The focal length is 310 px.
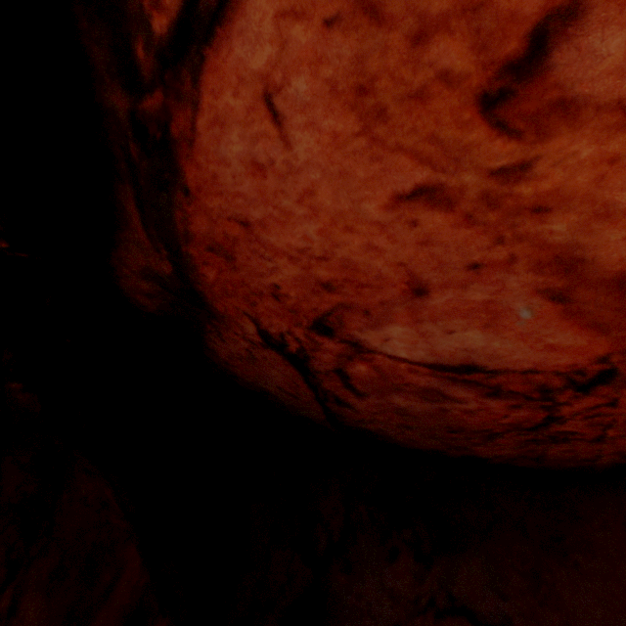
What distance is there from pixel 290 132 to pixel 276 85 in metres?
0.39

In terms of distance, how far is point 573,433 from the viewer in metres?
3.69

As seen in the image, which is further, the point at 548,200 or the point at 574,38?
the point at 548,200

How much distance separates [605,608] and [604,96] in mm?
4762

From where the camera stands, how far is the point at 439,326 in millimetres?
3471

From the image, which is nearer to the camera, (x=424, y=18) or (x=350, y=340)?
(x=424, y=18)

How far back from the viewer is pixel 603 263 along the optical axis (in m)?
2.55

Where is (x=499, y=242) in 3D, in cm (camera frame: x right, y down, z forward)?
(165, -63, 278)

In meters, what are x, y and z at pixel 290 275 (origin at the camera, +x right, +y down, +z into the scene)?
(-0.28, -0.48, 3.96)

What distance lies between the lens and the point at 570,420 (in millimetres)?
3537

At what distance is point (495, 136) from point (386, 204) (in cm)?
97

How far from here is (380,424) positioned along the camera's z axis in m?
4.91

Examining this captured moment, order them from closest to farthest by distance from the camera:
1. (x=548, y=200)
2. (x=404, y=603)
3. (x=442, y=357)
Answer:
(x=548, y=200), (x=442, y=357), (x=404, y=603)

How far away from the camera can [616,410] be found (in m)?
3.22

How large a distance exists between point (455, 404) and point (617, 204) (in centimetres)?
261

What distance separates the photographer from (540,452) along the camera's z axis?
4.16m

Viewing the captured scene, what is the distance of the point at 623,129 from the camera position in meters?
2.11

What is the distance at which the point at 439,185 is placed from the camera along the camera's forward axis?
2.73 m

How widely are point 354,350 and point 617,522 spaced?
3.67 metres

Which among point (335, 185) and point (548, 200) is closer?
point (548, 200)

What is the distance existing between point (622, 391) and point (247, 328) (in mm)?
4502

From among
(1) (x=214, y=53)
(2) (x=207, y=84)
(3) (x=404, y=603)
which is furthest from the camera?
(3) (x=404, y=603)

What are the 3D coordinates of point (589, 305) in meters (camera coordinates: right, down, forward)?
(2.43, -0.06, 2.76)
